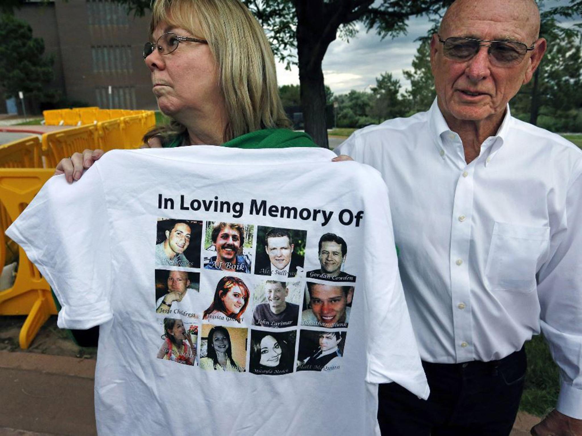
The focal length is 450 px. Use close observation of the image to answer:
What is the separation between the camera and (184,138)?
1.79 metres

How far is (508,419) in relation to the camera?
1855 millimetres

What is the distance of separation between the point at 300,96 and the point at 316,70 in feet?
1.61

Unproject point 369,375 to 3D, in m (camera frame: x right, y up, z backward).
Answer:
(0.23, -0.47, -1.36)

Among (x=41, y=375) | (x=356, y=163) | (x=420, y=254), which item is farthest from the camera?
(x=41, y=375)

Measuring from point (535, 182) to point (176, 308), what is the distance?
52.0 inches

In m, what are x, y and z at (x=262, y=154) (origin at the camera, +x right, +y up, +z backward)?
(-0.09, 0.21, -1.46)

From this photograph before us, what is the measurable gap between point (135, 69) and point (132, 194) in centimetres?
5664

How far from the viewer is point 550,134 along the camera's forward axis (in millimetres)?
1682

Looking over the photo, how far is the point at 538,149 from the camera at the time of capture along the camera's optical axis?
1.63 m

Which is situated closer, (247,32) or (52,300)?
(247,32)

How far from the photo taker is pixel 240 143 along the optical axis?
1.57 m

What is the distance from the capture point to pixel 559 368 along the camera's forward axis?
5.85 ft

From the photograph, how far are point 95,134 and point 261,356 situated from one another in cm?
906

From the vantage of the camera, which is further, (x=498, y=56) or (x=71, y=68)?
(x=71, y=68)

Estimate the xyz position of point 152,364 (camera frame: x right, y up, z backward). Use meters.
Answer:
(-0.48, -0.50, -1.55)

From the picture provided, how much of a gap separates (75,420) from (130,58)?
55557 mm

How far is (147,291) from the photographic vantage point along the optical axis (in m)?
1.51

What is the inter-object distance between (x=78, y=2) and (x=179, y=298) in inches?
2232

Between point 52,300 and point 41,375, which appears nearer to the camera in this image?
point 41,375

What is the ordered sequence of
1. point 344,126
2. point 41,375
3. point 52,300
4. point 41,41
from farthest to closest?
1. point 41,41
2. point 344,126
3. point 52,300
4. point 41,375

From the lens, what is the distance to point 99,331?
1.58 m

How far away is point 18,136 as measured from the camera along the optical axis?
22.7 metres
